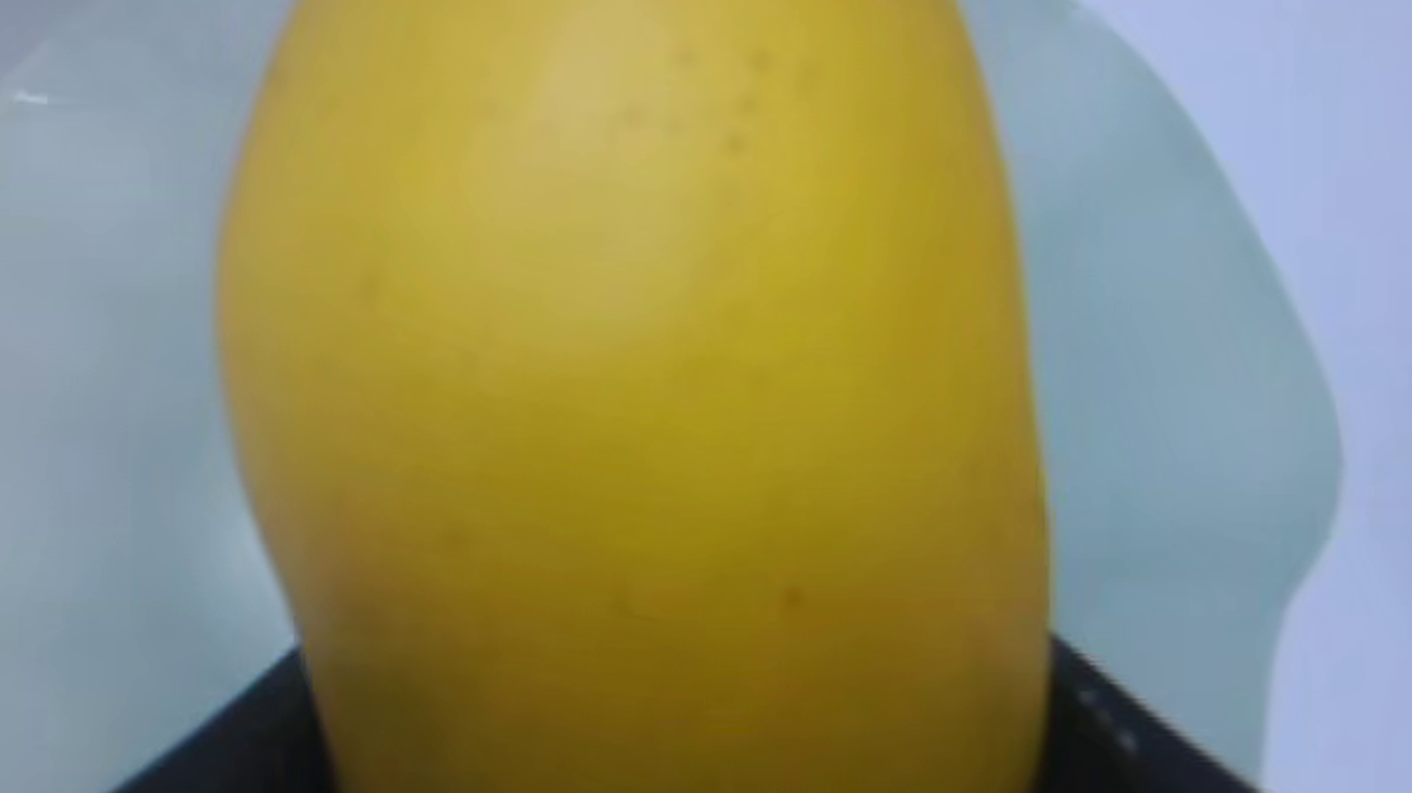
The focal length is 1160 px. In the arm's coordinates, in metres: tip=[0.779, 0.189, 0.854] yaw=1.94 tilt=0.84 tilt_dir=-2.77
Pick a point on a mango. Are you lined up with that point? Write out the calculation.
Mango: at (633, 429)
Spot straight below the gripper: (680, 727)
Error right in the picture: about -0.004 m
Error up in the picture: about 0.008 m
Picture right, in the arm's axes = (cos(yaw), sin(yaw)) = (cos(1.94), sin(1.94)) = (-0.361, 0.933)
Picture up, in the arm's axes = (-sin(yaw), cos(yaw)) = (-0.933, -0.361)
Move = error right * picture right + error up * picture up = -0.004 * (-0.361, 0.933) + 0.008 * (-0.933, -0.361) = (-0.006, -0.007) m
New position = tip + move = (0.779, 0.189) + (-0.006, -0.007) = (0.773, 0.182) m
Length of the move = sqrt((-0.006)^2 + (-0.007)^2) = 0.009 m
Lined up (within 0.02 m)? 0.009 < 0.02, so yes
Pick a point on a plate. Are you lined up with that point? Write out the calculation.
Plate: at (39, 453)
Spot straight below the gripper: (680, 727)
Error right in the picture: about -0.099 m
Error up in the picture: about 0.049 m
Picture right, in the arm's axes = (cos(yaw), sin(yaw)) = (cos(1.94), sin(1.94)) = (-0.361, 0.933)
Picture up, in the arm's axes = (-sin(yaw), cos(yaw)) = (-0.933, -0.361)
Move = error right * picture right + error up * picture up = -0.099 * (-0.361, 0.933) + 0.049 * (-0.933, -0.361) = (-0.010, -0.110) m
New position = tip + move = (0.779, 0.189) + (-0.010, -0.110) = (0.769, 0.079) m
Length of the move = sqrt((-0.010)^2 + (-0.110)^2) = 0.110 m
Lined up (within 0.02 m)? 0.110 >= 0.02, so no
